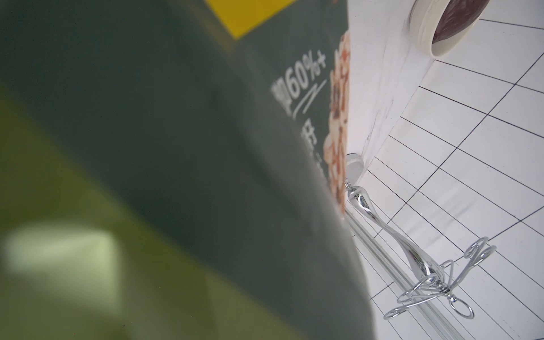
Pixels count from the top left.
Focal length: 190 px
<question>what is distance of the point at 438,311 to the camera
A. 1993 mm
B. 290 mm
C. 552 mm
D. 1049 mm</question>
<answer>C</answer>
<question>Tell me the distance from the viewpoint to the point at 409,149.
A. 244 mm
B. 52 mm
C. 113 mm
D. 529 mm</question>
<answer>D</answer>
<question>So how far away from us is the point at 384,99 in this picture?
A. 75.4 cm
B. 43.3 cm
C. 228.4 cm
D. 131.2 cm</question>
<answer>B</answer>
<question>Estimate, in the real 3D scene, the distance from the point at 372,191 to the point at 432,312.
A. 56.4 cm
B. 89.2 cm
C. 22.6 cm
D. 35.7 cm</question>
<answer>D</answer>
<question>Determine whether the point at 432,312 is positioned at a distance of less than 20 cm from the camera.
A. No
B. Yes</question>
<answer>A</answer>
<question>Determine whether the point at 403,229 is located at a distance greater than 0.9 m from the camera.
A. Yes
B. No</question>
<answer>B</answer>
